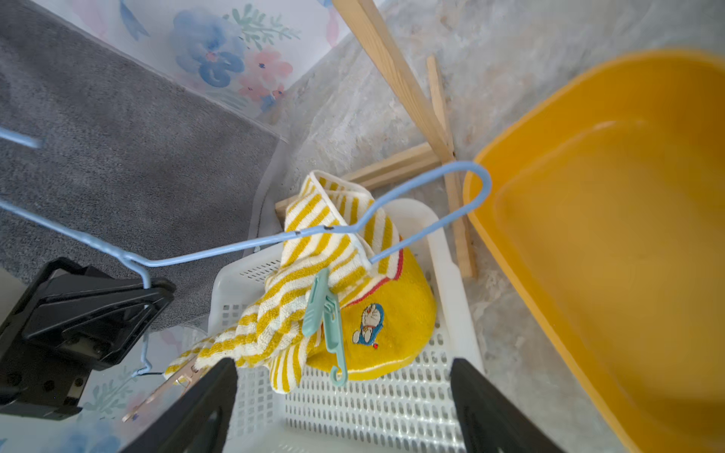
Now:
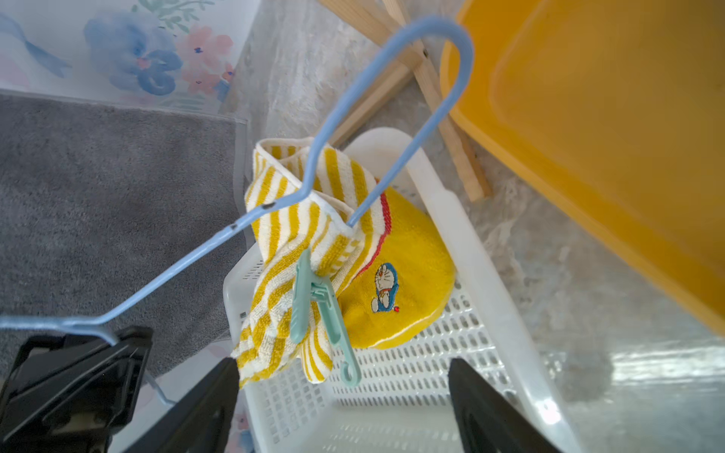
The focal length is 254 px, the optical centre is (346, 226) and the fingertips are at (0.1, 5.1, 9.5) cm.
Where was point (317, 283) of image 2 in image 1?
[329, 297]
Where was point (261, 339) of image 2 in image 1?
[264, 327]
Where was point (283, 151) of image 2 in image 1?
[327, 184]
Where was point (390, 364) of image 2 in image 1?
[351, 396]
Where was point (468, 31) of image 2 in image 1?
[489, 173]
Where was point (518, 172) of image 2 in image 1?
[502, 268]
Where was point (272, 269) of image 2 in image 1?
[292, 273]
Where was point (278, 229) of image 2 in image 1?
[306, 243]
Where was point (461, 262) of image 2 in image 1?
[450, 320]
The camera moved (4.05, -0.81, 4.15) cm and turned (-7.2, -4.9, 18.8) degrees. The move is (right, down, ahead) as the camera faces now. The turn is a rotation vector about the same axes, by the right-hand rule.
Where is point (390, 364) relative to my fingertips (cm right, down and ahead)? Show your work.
In image 1: (351, 396)
Lens distortion: small, but non-square pixels can throw off triangulation
Depth: about 29.8 cm
Right of the camera: about 5.1 cm
Down from the camera: about 15.2 cm
Offset = (right, down, depth) - fingertips = (5.1, 15.2, 29.8) - (0.1, 5.1, 9.5) = (5.0, 10.1, 20.3) cm
Would closing now pinch that exact spot? no
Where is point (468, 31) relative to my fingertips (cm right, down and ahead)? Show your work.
In image 1: (489, 173)
Lens distortion: small, but non-square pixels can throw off triangulation
Depth: about 17.1 cm
Right of the camera: about 8.2 cm
Down from the camera: about -12.3 cm
Offset = (right, down, depth) - fingertips = (8.2, -12.3, 17.1) - (0.1, 5.1, 9.5) = (8.1, -17.4, 7.6) cm
Would closing now pinch that exact spot? no
